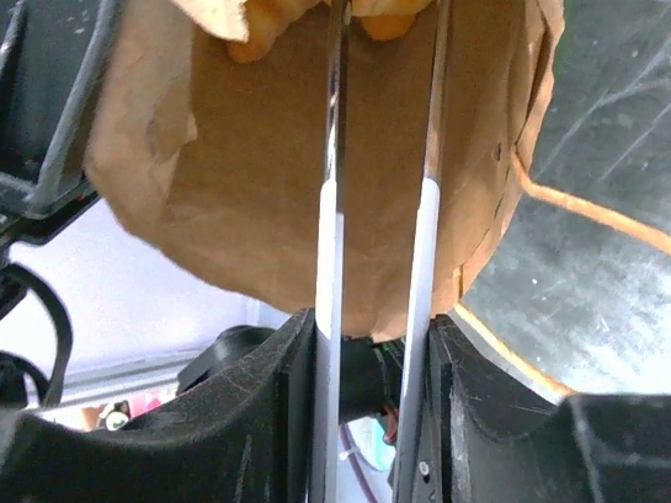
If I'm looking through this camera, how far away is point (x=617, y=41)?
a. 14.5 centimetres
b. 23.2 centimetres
b
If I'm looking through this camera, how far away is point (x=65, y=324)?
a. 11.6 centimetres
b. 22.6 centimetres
b
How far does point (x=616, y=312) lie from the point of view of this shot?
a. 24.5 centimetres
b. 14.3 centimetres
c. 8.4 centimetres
a
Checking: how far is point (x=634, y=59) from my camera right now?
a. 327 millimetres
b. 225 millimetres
b
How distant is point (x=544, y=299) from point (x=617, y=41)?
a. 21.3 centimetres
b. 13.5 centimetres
b
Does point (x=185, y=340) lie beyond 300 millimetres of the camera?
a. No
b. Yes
b
